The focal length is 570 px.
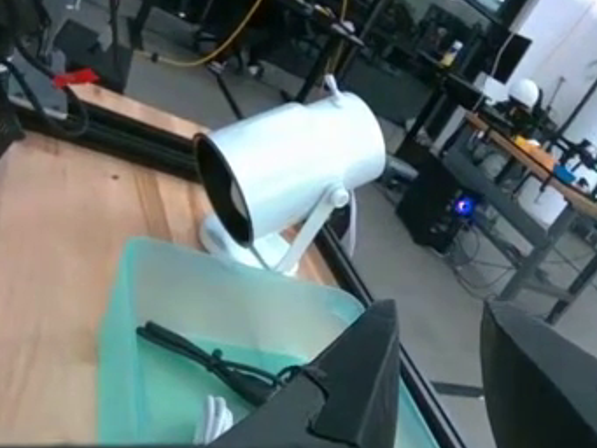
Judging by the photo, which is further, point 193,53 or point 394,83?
point 394,83

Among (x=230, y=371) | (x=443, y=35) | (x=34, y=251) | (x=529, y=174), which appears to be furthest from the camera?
(x=443, y=35)

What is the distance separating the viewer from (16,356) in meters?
0.355

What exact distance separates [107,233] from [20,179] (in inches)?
3.20

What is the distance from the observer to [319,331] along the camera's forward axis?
462 millimetres

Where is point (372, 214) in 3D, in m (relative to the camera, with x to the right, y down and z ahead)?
(0.456, -0.059, 3.440)

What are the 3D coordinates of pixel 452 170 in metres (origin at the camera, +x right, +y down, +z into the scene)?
(0.965, -0.335, 3.452)

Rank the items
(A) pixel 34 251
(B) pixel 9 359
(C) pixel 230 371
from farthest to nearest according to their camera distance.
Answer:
1. (A) pixel 34 251
2. (C) pixel 230 371
3. (B) pixel 9 359

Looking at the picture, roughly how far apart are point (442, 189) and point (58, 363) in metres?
3.252

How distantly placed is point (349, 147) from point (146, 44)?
356.3 cm

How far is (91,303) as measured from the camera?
1.379ft

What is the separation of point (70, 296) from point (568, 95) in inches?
211.35

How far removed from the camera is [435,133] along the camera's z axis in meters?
4.426

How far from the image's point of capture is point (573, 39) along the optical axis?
4800 millimetres

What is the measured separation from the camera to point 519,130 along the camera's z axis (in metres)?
3.564

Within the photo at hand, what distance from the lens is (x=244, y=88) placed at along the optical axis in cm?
403.9

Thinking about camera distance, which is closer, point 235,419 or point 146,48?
point 235,419

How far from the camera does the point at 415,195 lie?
3.592 m

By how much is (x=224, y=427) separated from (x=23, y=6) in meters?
0.406

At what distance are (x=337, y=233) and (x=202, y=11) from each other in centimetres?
363.4

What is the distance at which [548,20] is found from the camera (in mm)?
4784

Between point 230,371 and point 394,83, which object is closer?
point 230,371

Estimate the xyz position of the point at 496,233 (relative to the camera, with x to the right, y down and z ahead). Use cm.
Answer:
(126.9, 6.0, 349.6)
